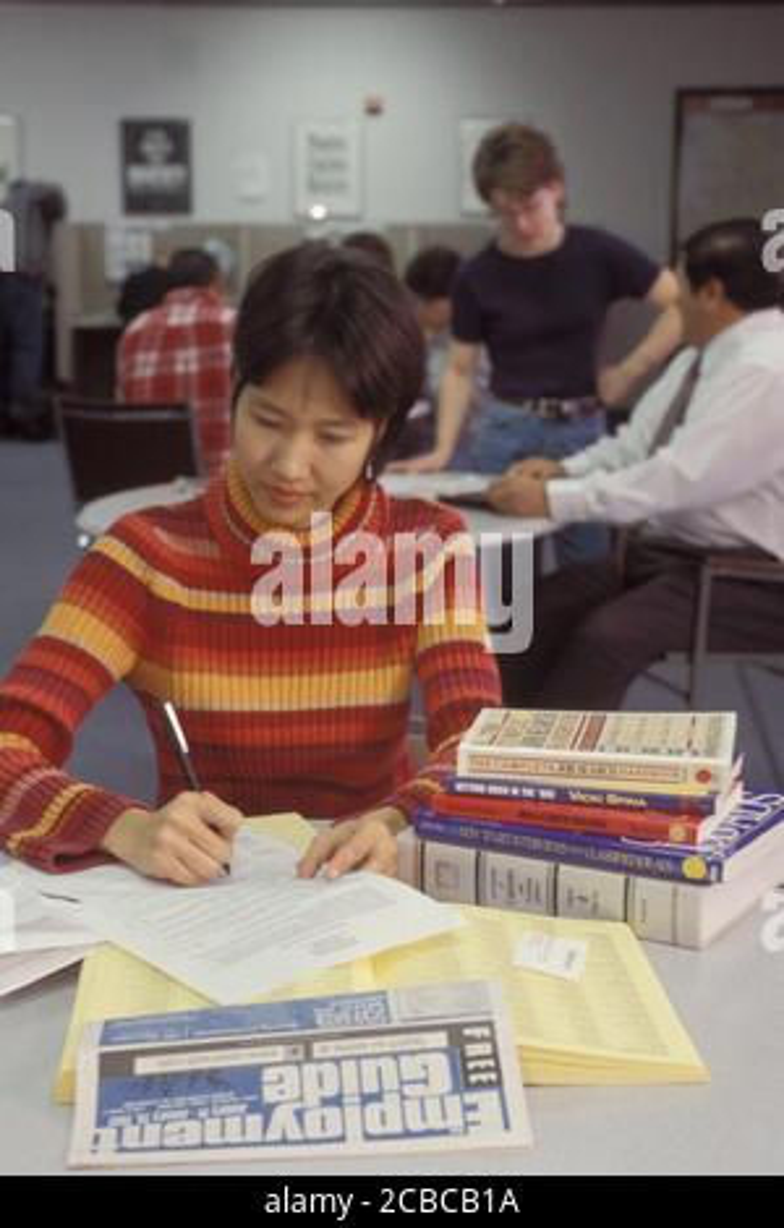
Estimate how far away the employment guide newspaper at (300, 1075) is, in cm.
87.9
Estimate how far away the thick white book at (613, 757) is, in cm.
119.4
